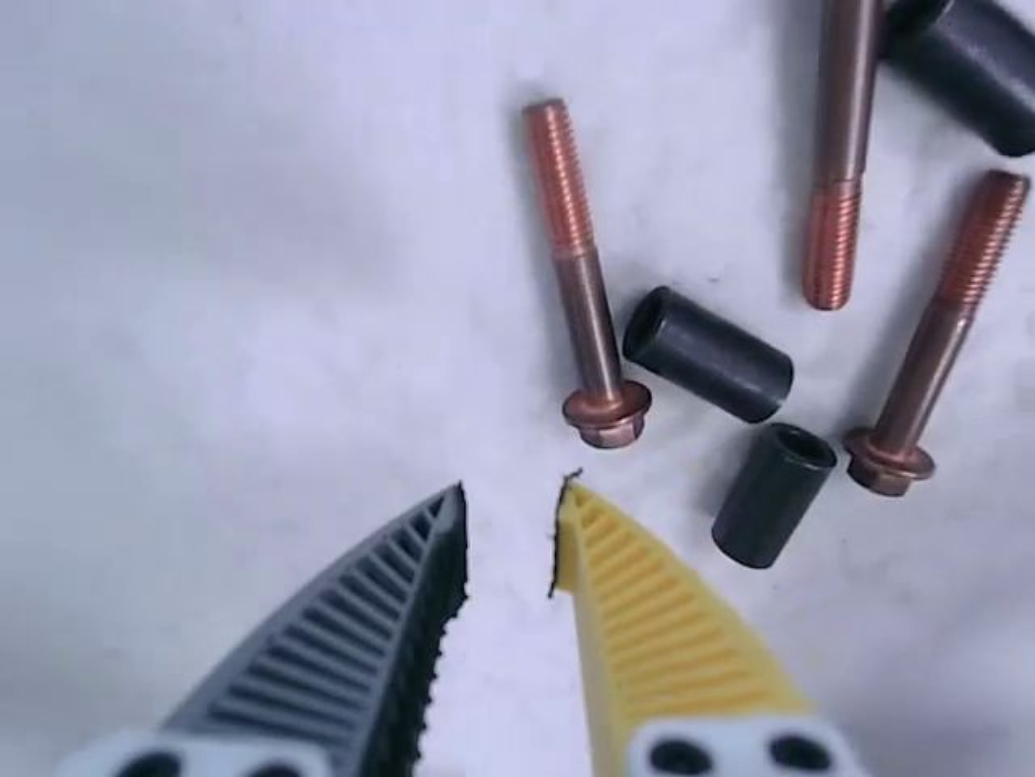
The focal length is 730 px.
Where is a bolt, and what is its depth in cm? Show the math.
Location: (582, 275)
Endpoints: (563, 102), (612, 447)
Apparent span = √((612 − 563)² + (447 − 102)²) = 348 px
Actual span ≈ 7.3 cm
Distance from the camera = focal length × actual span ÷ apparent span = 730 × 7.3 ÷ 348 = 15.3 cm
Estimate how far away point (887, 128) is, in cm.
14.7
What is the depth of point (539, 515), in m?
0.192
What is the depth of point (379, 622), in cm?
9.3
